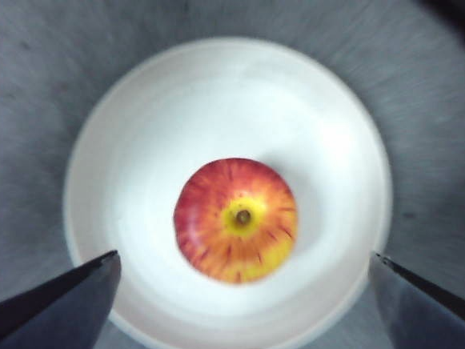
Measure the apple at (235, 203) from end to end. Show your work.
True span ≈ 6.4 cm
Opposite edges: (235, 158), (235, 282)
Apparent span = 282 - 158 = 124 px
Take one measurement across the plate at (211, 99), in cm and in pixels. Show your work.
True span ≈ 20.1 cm
Opposite edges: (139, 65), (318, 334)
Apparent span = √((318 - 139)² + (334 - 65)²) = 323 px
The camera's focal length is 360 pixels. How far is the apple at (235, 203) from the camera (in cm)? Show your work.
Depth = focal length · true span / apparent span = 360 · 6.4 / 124 = 18.6 cm
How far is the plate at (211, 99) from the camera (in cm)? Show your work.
Depth = focal length · true span / apparent span = 360 · 20.1 / 323 = 22.4 cm
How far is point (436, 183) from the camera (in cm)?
24.5
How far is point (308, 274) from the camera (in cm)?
23.5
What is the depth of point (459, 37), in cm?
25.3
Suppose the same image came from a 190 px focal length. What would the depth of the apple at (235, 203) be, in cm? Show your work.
Depth = focal length · true span / apparent span = 190 · 6.4 / 124 = 9.8 cm
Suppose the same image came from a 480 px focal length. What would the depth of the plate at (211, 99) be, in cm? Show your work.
Depth = focal length · true span / apparent span = 480 · 20.1 / 323 = 29.9 cm
